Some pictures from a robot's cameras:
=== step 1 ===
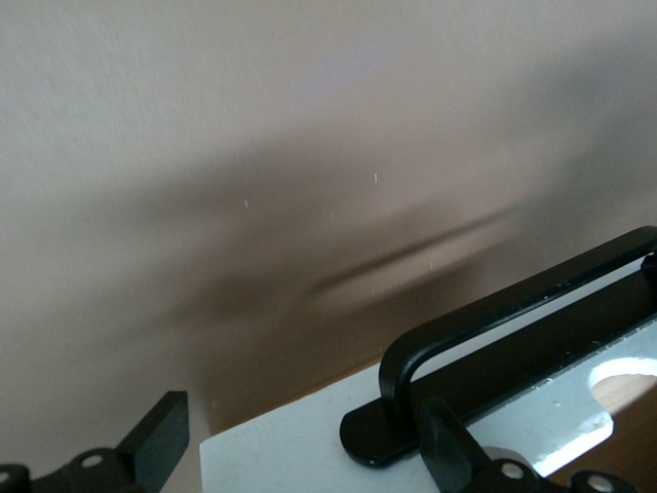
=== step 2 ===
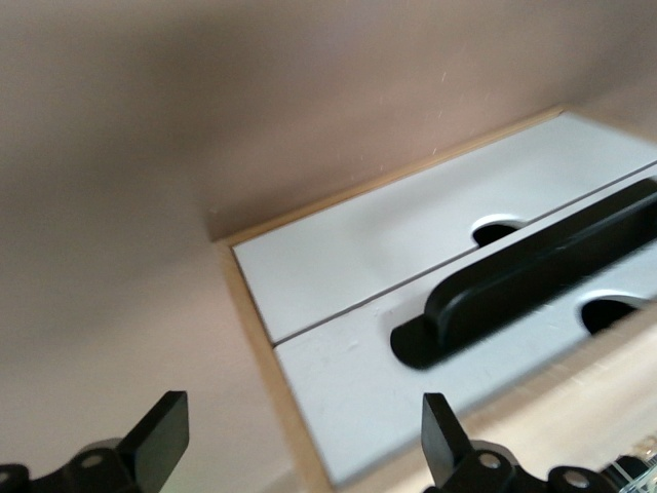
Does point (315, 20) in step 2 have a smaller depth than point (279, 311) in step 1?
Yes
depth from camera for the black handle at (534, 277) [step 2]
Approx. 8.8 in
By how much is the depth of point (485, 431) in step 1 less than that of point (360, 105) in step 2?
4.6 in
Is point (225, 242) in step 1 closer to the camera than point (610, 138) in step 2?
Yes
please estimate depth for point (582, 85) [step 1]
Approx. 13.3 in
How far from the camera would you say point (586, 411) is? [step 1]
Approx. 6.8 in
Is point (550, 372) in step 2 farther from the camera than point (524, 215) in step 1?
No
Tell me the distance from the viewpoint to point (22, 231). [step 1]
Approx. 8.4 in
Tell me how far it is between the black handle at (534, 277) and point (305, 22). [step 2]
Approx. 7.9 in
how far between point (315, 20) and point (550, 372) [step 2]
Approx. 9.4 in
